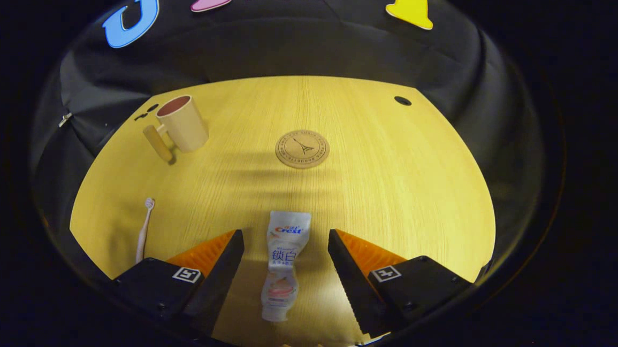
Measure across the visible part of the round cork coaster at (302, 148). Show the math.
Actual size ~ 9.1 cm
Edges: (275, 149), (329, 149)
Apparent size = 329 - 275 = 54 px
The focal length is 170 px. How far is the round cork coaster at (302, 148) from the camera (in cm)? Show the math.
Depth = focal length * actual size / apparent size = 170 * 9.1 / 54 = 28.6 cm
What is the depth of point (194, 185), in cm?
25.1
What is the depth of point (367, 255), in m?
0.09
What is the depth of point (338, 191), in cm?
23.1
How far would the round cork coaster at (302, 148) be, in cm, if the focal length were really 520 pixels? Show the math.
Depth = focal length * actual size / apparent size = 520 * 9.1 / 54 = 87.6 cm
